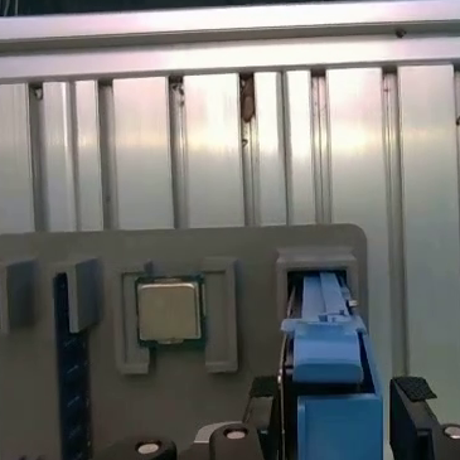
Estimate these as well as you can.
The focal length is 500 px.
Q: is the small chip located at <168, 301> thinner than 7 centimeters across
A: yes
